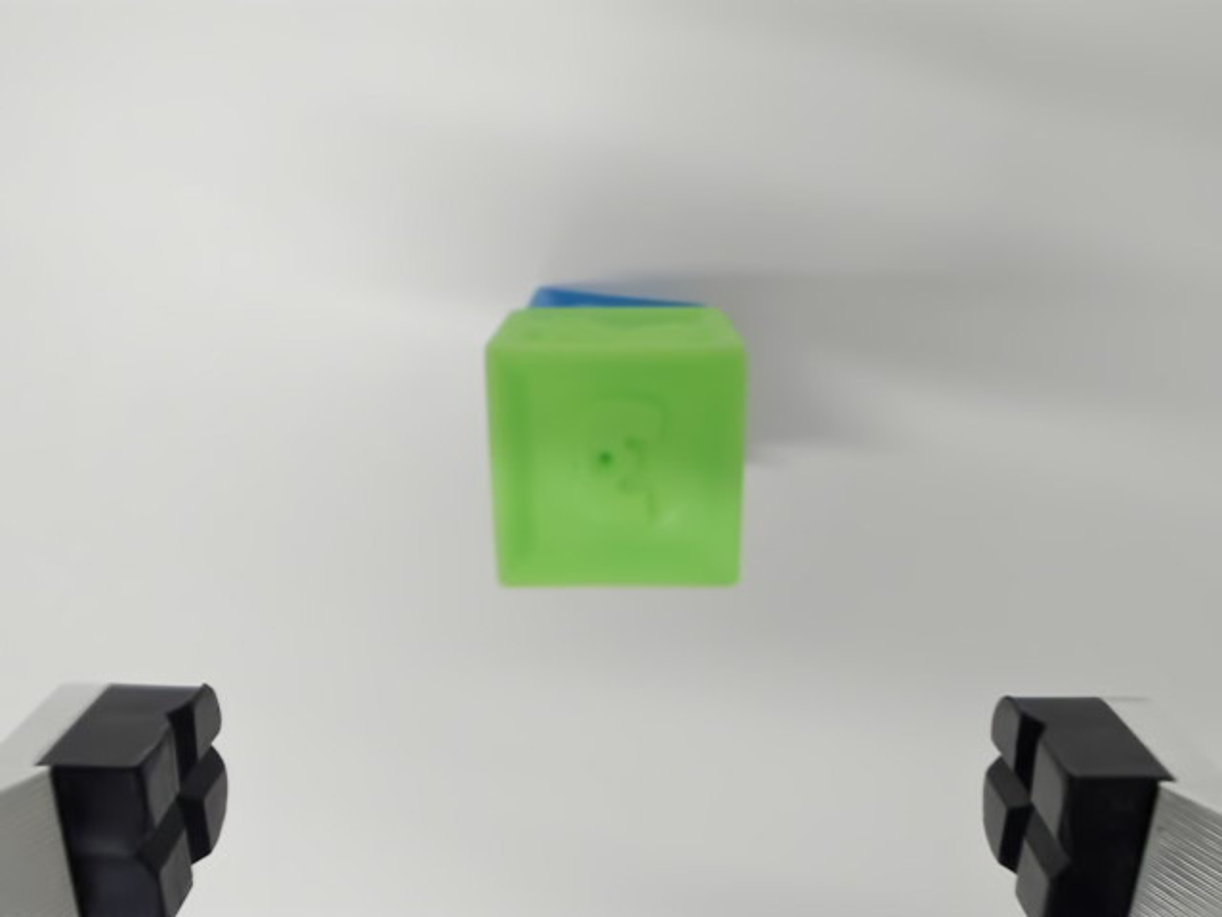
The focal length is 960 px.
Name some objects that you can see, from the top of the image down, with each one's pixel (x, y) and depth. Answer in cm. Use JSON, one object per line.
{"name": "blue block", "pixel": [547, 297], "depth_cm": 29.1}
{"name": "green cube", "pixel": [617, 434], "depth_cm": 20.6}

